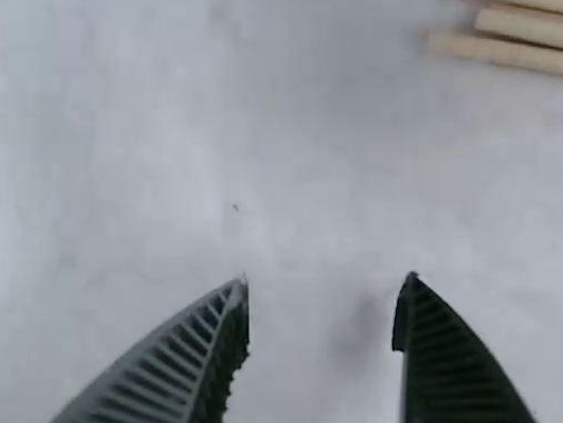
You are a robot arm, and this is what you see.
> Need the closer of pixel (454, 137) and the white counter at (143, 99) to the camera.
Pixel (454, 137)
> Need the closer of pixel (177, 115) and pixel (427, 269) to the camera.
Pixel (427, 269)
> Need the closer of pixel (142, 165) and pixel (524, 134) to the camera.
Pixel (524, 134)
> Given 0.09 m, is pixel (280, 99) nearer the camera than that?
No
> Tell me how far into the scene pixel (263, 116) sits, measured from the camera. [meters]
0.157 m
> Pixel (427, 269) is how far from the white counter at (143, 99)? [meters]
0.105 m
